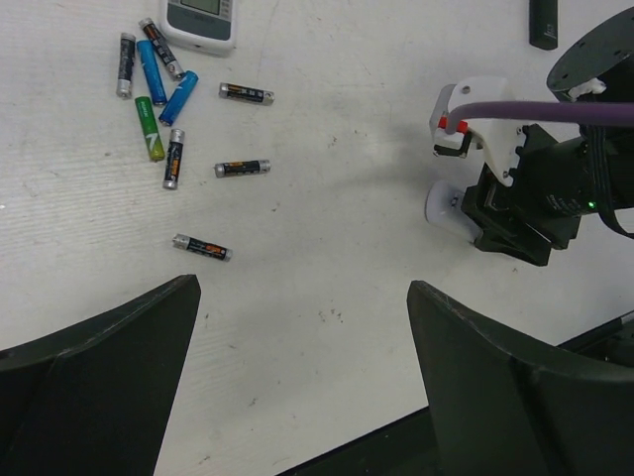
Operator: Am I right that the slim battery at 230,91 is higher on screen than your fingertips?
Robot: yep
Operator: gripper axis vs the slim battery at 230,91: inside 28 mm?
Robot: nope
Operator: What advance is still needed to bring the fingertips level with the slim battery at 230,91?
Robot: around 192 mm
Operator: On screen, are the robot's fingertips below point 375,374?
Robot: nope
